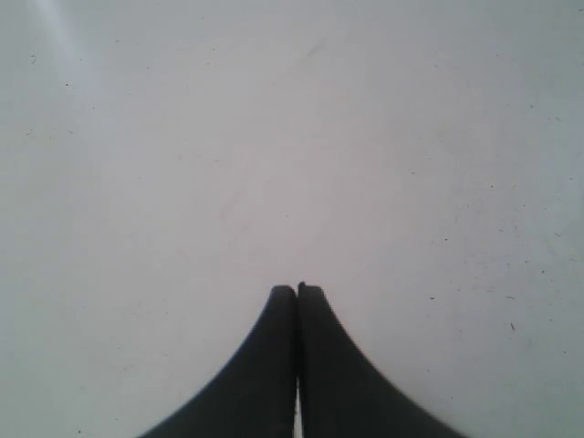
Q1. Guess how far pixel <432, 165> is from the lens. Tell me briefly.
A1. Its depth is about 12.1 inches.

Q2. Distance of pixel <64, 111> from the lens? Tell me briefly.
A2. Estimated at 14.4 inches.

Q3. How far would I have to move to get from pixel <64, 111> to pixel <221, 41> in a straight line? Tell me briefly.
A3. Approximately 6.0 inches.

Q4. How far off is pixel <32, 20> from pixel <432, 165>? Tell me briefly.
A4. 16.9 inches

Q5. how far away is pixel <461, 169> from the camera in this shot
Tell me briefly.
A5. That's 12.0 inches.

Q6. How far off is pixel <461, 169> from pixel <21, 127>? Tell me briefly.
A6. Just about 13.1 inches.

